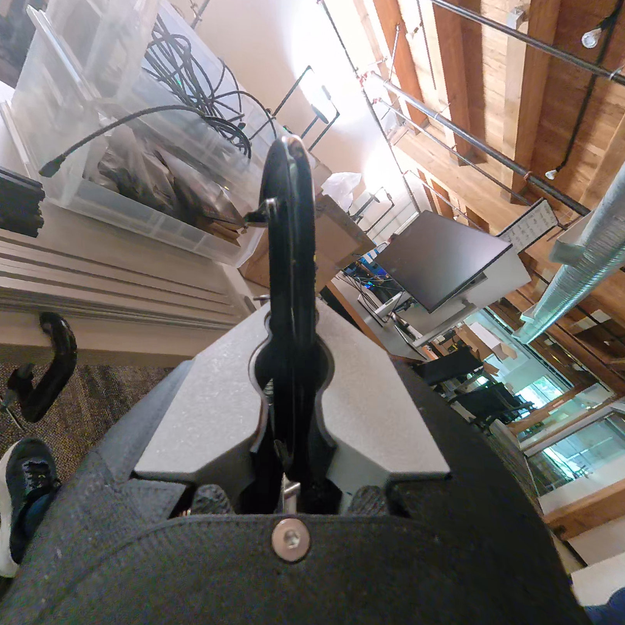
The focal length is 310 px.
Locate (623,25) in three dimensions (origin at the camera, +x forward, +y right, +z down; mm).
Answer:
(2745, 2386, -2199)

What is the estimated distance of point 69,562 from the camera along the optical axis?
0.150 feet

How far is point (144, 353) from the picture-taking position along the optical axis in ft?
1.347

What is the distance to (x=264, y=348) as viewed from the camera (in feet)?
0.328

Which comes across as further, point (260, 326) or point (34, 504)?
point (34, 504)

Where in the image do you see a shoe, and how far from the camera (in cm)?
(23, 496), 61.4 cm

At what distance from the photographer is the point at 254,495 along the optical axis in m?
0.121

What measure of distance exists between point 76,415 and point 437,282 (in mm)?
1532

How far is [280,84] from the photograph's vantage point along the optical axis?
4.701 meters

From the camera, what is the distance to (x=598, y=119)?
3.565 metres

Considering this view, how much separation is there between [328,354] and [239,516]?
5.4 cm

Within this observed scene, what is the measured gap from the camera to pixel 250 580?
0.043 m

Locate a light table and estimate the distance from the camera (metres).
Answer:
[79,279], 0.375 metres

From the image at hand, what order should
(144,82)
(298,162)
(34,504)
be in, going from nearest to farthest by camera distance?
1. (298,162)
2. (144,82)
3. (34,504)

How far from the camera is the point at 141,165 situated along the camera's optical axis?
0.585 metres

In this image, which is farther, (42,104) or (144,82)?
(42,104)

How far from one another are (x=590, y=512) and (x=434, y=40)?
663.9 centimetres

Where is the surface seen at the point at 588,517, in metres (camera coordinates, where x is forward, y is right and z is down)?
(4.624, 3.930, 2.978)

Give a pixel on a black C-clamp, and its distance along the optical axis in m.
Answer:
(288, 219), 0.096 m

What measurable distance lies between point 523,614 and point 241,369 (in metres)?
0.072
